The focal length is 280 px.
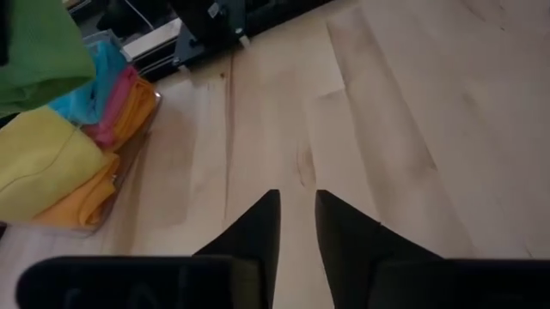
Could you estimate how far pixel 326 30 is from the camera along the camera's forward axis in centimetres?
34.5

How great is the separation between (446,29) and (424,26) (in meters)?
0.02

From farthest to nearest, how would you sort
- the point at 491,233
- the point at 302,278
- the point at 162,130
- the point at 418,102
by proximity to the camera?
the point at 162,130 > the point at 418,102 > the point at 302,278 > the point at 491,233

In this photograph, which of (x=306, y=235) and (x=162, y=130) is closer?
(x=306, y=235)

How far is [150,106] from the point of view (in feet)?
1.31

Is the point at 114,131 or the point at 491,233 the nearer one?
the point at 491,233

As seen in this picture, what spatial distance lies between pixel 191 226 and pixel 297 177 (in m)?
0.12

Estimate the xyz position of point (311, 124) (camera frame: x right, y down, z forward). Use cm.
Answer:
(3.4, -3.3, 27.8)

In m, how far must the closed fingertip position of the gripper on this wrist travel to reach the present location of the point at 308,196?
0.13

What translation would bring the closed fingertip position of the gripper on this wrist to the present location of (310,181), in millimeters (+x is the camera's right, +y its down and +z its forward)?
(19, 2, 135)

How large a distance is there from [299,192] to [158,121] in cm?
25.5

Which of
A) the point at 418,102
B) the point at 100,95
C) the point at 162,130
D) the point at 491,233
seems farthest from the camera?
the point at 162,130

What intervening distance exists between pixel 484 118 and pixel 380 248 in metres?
0.21

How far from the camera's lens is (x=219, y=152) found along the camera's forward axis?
1.020 feet

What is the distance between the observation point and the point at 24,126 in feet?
0.95

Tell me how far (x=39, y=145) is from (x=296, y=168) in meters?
0.27

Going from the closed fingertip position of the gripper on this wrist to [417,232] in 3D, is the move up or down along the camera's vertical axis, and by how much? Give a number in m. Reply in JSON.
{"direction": "down", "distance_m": 0.032}

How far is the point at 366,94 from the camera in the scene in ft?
0.88

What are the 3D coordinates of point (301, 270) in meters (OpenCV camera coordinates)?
(0.018, 0.085, 0.209)

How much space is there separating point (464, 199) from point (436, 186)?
0.061 feet

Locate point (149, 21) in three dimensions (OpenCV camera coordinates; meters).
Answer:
(-0.921, -0.983, 1.983)

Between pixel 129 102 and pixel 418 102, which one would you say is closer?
pixel 418 102

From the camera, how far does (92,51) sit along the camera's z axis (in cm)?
32.7

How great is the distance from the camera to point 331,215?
0.274 feet

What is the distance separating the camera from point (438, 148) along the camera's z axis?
0.21 m

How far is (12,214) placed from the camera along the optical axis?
0.892ft

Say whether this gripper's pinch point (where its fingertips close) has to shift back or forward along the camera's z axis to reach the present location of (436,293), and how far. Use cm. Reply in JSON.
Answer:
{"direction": "back", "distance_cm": 6.9}
